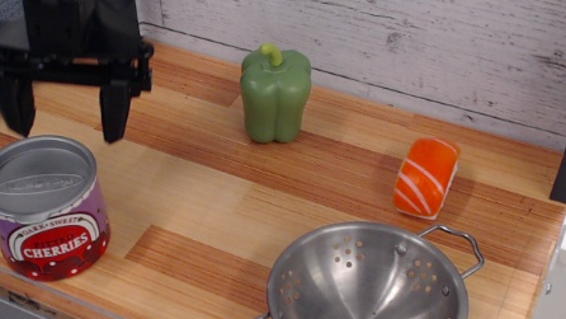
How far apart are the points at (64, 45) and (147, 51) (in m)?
0.045
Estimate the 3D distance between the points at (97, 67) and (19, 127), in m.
0.062
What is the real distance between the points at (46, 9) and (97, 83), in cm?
5.7
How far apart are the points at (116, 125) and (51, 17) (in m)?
0.078
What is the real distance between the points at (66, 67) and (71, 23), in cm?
4.1
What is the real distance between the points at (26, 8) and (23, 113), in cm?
8.3
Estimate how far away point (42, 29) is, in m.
0.409
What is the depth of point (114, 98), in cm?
44.0
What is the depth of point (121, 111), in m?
0.447
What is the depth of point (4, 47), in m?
0.422
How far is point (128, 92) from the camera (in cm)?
44.1
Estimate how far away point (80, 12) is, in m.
0.408
